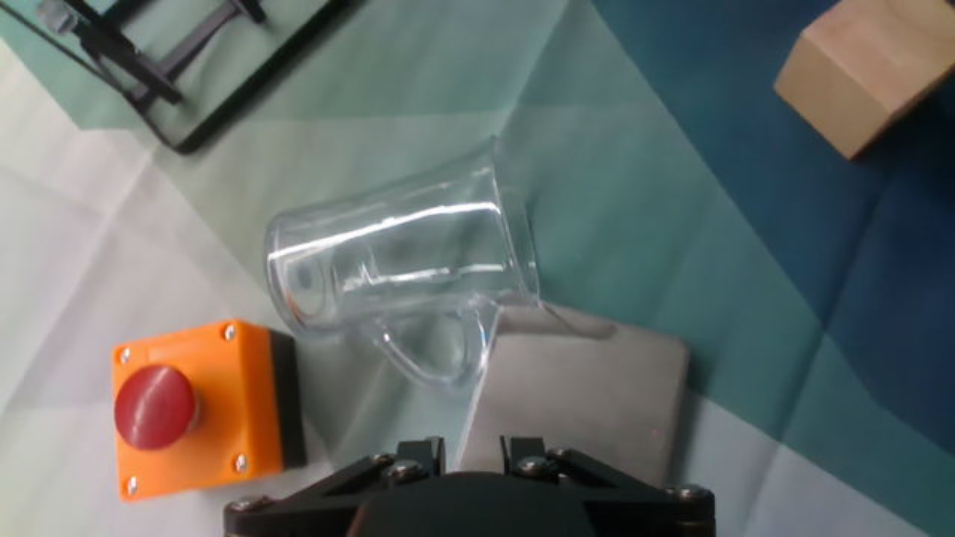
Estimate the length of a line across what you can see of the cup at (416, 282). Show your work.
True size ≈ 14.3 cm
Endpoints: (290, 327), (532, 242)
Apparent size = √((532 − 290)² + (327 − 242)²) = 256 px
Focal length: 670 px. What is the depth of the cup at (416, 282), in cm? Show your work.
Depth = focal length × true size / apparent size = 670 × 14.3 / 256 = 37.4 cm
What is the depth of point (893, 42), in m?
0.324
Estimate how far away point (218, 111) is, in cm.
43.7
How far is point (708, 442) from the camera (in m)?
0.352
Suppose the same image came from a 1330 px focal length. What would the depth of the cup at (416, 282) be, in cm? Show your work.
Depth = focal length × true size / apparent size = 1330 × 14.3 / 256 = 74.3 cm
